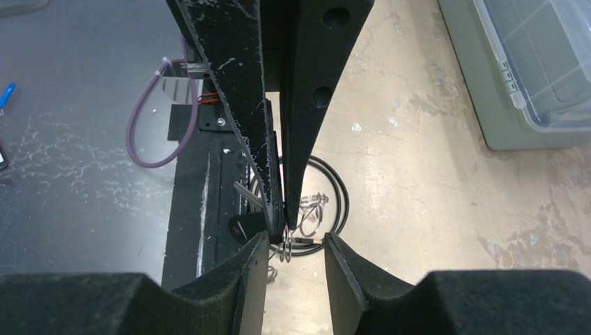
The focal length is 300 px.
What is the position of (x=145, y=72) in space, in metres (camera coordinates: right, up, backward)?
(-0.265, 0.168, -0.510)

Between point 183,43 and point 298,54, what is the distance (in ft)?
1.615

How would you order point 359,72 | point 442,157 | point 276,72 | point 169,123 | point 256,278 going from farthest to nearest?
point 359,72 → point 442,157 → point 169,123 → point 276,72 → point 256,278

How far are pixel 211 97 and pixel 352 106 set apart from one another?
9.61 inches

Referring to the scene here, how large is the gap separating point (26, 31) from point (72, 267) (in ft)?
1.370

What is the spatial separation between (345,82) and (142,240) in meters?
0.422

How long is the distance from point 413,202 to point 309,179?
0.567 feet

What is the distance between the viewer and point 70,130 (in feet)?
1.507

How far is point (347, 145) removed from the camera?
20.15 inches

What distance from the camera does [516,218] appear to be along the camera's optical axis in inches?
19.69

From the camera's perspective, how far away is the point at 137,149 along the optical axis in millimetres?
462

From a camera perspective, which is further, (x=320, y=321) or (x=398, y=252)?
(x=398, y=252)

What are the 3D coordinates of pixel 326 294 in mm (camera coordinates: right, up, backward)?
(36, -174, -427)

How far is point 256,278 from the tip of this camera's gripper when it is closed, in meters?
0.055

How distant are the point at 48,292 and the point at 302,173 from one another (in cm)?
11.2

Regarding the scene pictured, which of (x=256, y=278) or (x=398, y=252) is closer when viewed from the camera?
(x=256, y=278)

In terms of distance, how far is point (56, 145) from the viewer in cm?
44.9

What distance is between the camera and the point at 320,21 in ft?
0.291

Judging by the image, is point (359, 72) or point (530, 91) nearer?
point (530, 91)

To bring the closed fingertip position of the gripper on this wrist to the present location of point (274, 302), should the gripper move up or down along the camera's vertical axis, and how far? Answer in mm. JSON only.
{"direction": "down", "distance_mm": 154}

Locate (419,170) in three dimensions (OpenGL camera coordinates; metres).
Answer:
(0.201, 0.002, -0.511)

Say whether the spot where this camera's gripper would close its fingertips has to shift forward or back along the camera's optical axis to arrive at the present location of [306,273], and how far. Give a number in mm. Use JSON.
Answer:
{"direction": "forward", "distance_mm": 286}

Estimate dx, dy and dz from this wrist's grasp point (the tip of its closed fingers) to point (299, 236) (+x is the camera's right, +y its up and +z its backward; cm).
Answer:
(-0.1, -7.0, -30.2)

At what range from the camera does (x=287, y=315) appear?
1.351 feet

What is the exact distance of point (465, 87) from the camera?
0.584 meters

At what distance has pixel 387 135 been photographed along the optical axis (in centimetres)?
52.8

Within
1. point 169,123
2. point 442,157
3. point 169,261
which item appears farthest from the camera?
point 442,157
